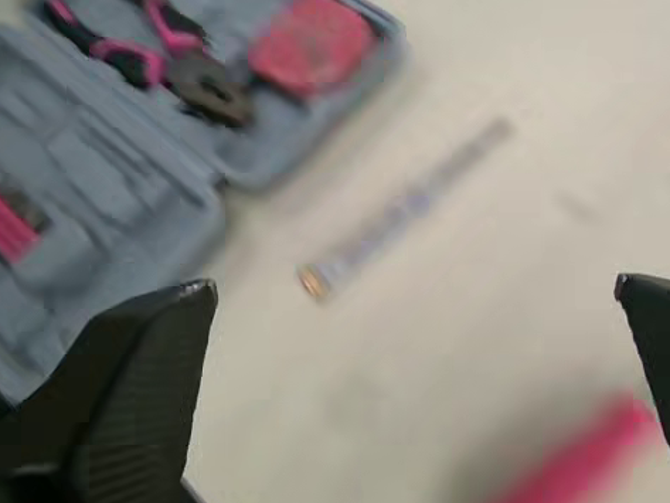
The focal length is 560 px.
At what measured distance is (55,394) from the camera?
0.064 m

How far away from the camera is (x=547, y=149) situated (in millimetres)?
272

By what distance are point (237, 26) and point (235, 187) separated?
105 mm

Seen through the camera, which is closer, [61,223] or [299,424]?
[299,424]

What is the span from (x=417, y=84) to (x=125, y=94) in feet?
0.508

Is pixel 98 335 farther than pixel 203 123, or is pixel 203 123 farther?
pixel 203 123

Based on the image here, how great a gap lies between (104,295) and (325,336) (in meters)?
0.100

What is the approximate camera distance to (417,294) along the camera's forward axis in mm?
246

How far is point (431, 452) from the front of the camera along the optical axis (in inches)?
8.70

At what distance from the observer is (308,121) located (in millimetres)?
279

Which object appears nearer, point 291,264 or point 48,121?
point 291,264

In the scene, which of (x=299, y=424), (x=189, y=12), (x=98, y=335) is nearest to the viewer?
(x=98, y=335)

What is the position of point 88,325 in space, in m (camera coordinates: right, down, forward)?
(-0.033, 0.010, 0.076)

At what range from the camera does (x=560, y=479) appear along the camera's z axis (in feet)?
0.642

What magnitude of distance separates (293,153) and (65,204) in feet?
0.370

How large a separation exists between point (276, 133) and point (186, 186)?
53 millimetres

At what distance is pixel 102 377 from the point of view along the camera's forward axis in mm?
65

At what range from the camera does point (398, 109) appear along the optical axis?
289 mm

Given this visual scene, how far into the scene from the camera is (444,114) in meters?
0.287

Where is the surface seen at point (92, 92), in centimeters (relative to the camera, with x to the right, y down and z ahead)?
(-12.8, -8.4, 29.7)

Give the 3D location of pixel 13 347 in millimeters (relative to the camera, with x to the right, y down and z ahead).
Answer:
(-139, 41, 246)

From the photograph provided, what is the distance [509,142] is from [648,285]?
0.199 meters

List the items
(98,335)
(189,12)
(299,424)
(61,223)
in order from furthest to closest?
(189,12), (61,223), (299,424), (98,335)
